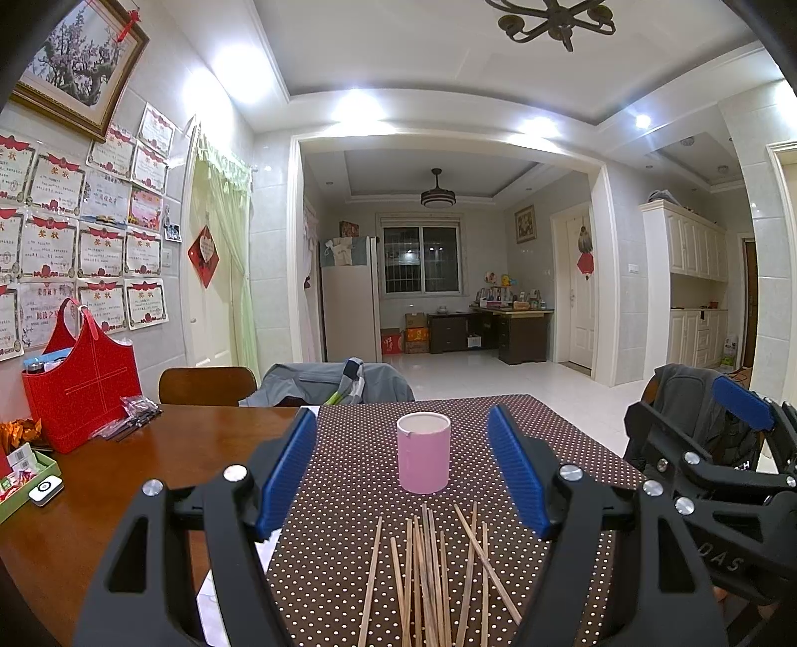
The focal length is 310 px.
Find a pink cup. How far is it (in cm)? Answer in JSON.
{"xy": [424, 452], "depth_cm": 40.9}
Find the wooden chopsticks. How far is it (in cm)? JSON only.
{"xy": [429, 573], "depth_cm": 25.6}
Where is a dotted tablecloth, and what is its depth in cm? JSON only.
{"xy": [349, 523], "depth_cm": 35.3}
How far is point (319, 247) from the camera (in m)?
3.741
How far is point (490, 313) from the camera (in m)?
4.443
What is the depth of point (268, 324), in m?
2.316
